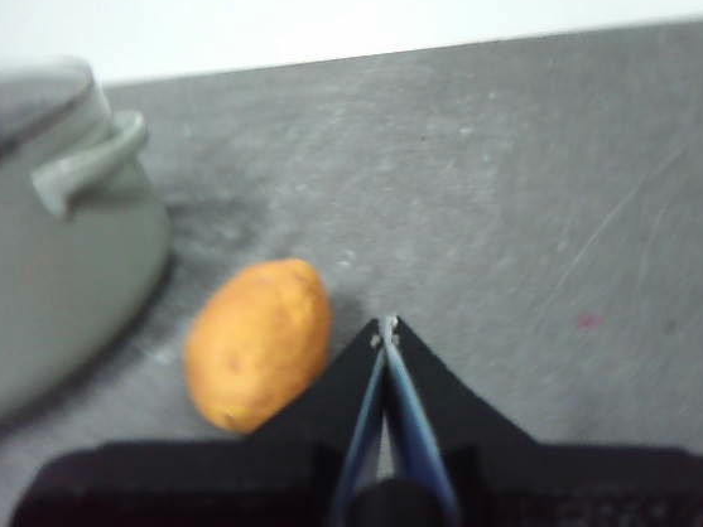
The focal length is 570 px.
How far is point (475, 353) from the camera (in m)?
0.29
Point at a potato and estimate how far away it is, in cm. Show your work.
Pixel: (256, 342)
Edge pixels: (189, 396), (325, 288)
Size in the image = sqrt((325 - 189)^2 + (396 - 288)^2) = 174 px
True size ≈ 8.1 cm
Distance = focal length * true size / size in the image = 570 * 8.1 / 174 = 26.5 cm
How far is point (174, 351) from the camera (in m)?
0.34
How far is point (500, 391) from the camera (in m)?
0.27
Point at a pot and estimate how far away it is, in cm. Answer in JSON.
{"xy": [54, 237], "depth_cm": 29.1}
